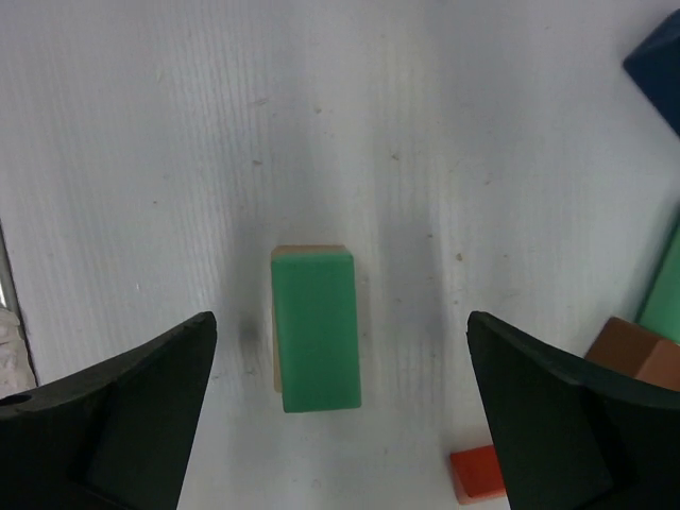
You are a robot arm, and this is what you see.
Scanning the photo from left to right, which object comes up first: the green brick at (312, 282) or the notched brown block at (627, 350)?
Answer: the green brick
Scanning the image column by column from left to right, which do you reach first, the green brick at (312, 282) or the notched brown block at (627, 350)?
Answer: the green brick
